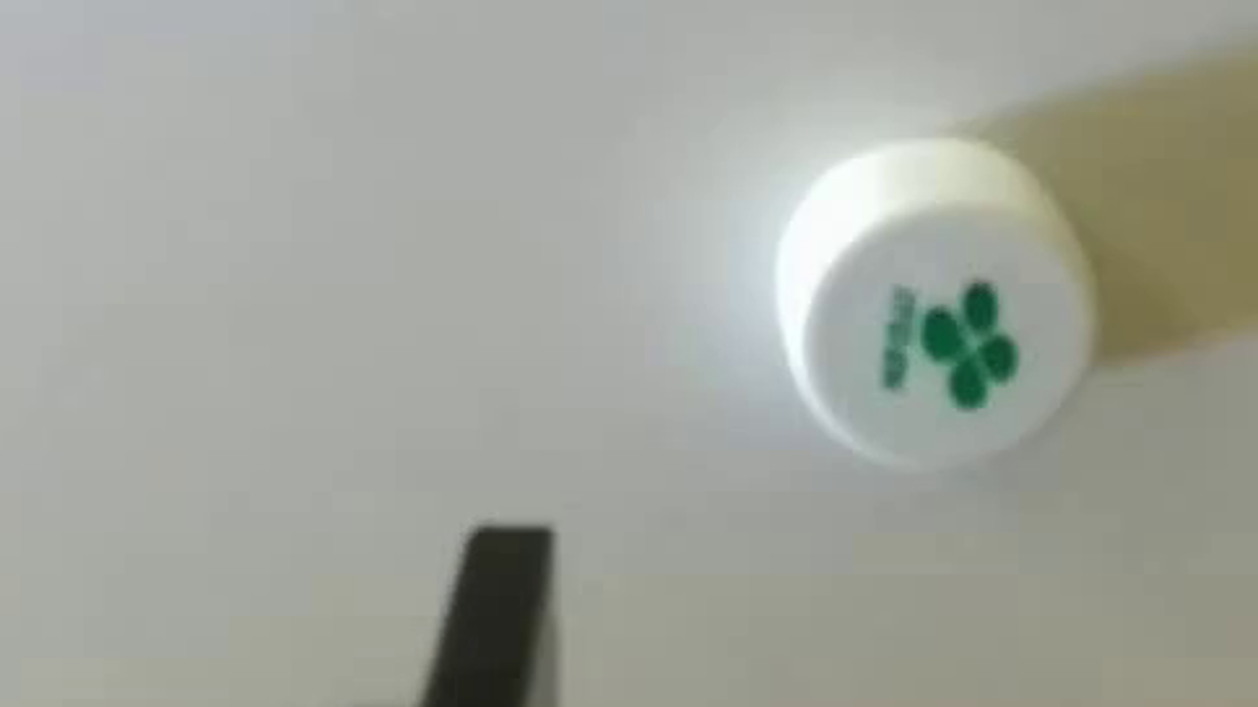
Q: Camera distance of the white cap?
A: 183mm.
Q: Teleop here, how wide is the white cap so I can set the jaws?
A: 30mm.
